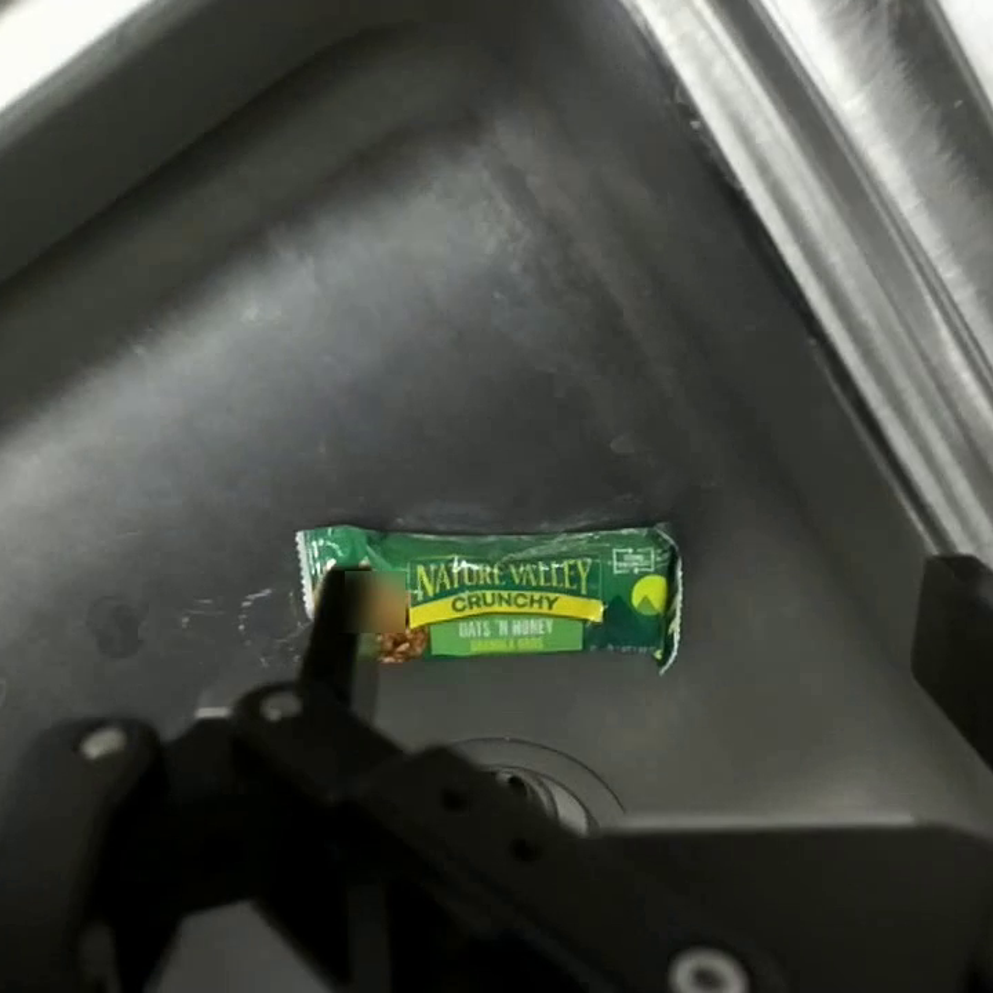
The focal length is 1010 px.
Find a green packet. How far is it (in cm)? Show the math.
Pixel: (498, 595)
Endpoints: (488, 535), (488, 654)
Size in pixels = 654 − 535 = 119 px
True size ≈ 4.1 cm
Distance from the camera = focal length × true size / size in pixels = 1010 × 4.1 / 119 = 34.8 cm
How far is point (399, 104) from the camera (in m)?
0.323
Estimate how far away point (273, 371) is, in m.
0.345
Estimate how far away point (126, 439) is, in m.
0.349
